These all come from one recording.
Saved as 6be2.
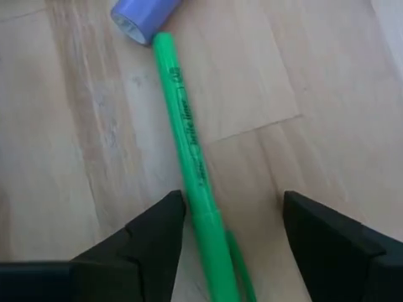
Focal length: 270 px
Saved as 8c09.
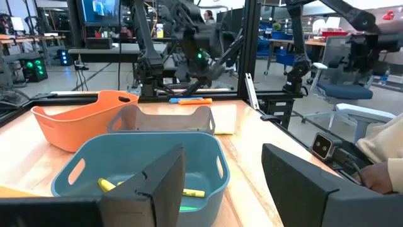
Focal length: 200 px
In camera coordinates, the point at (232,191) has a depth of 33.4 cm.
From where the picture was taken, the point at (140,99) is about 73.6 cm away.
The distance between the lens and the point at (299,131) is 235.2 cm.
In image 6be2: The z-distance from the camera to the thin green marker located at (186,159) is 8.6 cm.
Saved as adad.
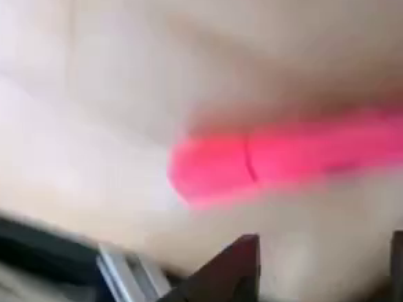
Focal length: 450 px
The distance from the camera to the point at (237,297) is 7.5 cm.
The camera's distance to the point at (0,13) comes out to 14.7 cm.
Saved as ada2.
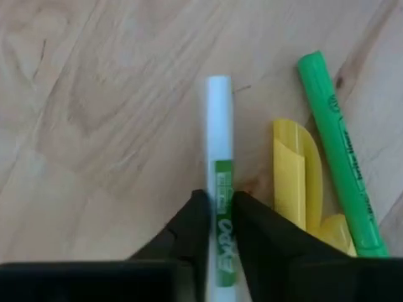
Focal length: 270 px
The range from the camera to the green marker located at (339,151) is 9.9 cm.
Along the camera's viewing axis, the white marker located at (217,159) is 10.2 cm out.
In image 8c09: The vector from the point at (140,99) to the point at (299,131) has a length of 211.6 cm.
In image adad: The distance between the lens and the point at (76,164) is 19.6 cm.
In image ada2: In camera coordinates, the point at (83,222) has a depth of 11.8 cm.
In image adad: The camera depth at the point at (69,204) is 22.4 cm.
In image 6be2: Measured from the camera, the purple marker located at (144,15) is 9.0 cm away.
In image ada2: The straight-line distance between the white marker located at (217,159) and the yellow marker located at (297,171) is 2.9 cm.
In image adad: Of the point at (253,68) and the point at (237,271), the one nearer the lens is the point at (237,271).
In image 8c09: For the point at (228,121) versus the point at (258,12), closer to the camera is the point at (228,121).
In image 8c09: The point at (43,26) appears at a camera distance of 421.6 cm.
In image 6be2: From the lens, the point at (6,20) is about 9.6 cm away.
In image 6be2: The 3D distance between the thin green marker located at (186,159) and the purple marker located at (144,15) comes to 5.0 cm.
